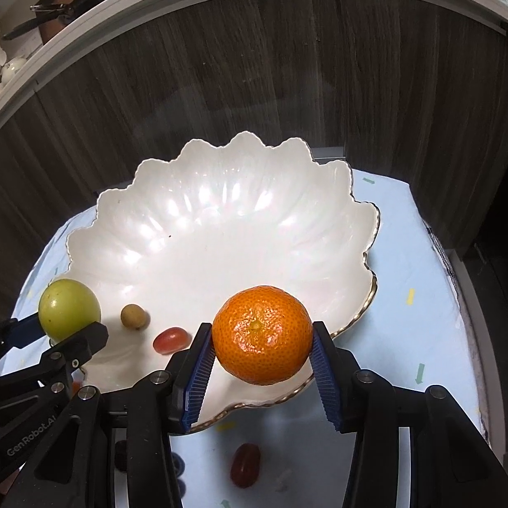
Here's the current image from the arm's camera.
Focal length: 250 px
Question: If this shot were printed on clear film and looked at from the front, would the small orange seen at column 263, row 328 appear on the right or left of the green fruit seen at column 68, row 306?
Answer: Right.

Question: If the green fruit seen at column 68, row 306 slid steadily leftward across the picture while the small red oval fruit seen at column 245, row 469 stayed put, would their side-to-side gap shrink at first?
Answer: No.

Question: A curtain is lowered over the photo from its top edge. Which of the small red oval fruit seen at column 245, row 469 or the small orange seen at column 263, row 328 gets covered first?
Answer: The small orange.

